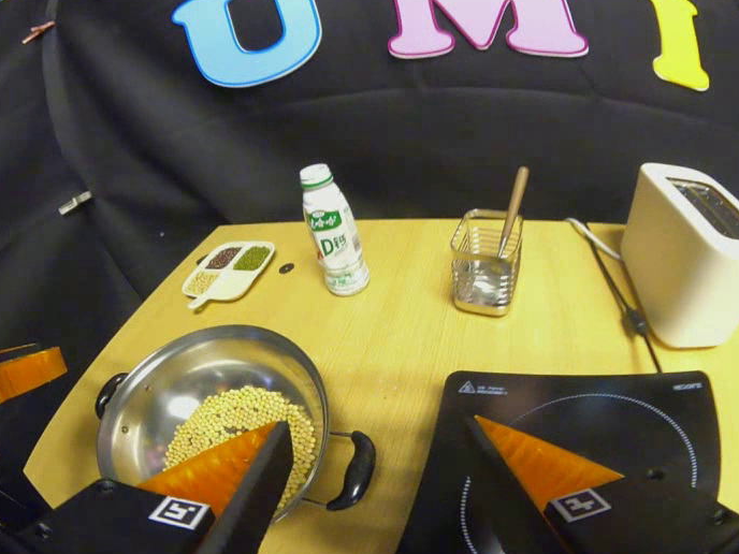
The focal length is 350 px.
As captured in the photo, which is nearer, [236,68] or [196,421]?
[196,421]

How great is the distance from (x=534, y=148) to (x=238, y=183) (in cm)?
64.6

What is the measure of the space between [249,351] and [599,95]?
76.0 cm

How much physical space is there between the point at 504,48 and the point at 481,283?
1.602 ft

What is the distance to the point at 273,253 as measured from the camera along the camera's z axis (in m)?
0.633

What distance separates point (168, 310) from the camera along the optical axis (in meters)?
0.551

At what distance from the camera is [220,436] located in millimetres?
312

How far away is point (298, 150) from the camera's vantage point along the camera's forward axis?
2.253ft

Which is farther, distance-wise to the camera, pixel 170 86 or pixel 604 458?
pixel 170 86

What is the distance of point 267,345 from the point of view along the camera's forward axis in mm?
346

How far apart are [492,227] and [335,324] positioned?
257 millimetres

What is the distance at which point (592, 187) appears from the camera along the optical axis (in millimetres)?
600

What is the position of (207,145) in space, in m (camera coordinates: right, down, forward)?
(-0.364, -0.335, 0.665)

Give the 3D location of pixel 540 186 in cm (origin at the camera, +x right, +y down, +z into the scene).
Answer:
(35.5, -21.4, 63.3)

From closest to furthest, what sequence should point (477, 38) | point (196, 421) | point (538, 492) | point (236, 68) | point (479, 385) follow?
1. point (538, 492)
2. point (479, 385)
3. point (196, 421)
4. point (477, 38)
5. point (236, 68)

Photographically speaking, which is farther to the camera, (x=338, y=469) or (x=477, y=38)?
(x=477, y=38)

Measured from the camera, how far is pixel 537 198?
2.148 ft

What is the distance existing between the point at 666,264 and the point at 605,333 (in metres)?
0.122

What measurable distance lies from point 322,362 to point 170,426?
21.4cm

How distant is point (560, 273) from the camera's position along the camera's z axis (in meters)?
0.448

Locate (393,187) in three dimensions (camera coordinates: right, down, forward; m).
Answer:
(0.052, -0.218, 0.719)

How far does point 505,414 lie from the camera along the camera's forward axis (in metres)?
0.250

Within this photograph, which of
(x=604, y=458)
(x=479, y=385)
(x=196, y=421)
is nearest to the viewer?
(x=604, y=458)
